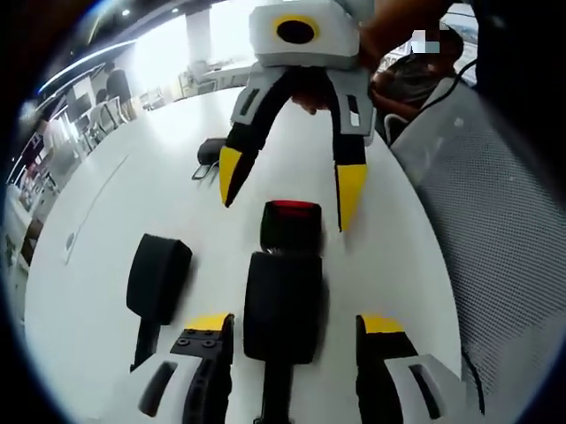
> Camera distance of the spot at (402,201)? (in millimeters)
It's roughly 200 mm from the lens.
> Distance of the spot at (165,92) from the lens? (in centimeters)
The camera is 250.4 cm from the spot at (165,92).
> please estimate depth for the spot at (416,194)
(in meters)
The spot at (416,194) sits about 0.209 m away.
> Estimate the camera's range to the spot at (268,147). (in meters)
Close to 0.261 m.
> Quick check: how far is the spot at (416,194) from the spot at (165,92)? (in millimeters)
Estimated: 4605 mm.
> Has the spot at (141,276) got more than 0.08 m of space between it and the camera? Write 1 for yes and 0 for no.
1
